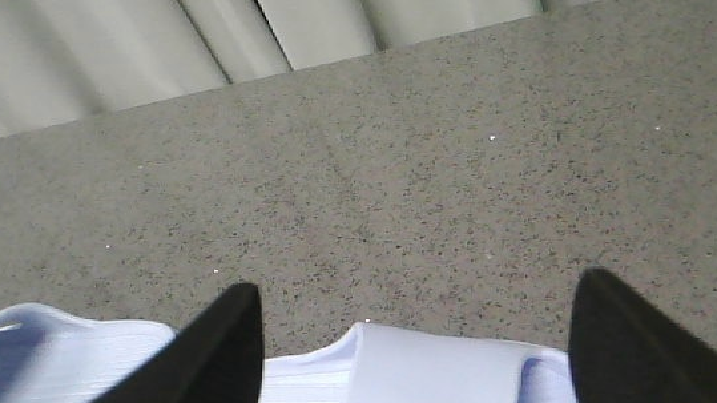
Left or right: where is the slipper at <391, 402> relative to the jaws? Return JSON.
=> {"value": "left"}
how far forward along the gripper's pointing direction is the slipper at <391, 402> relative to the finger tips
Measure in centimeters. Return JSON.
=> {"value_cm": 12.7}
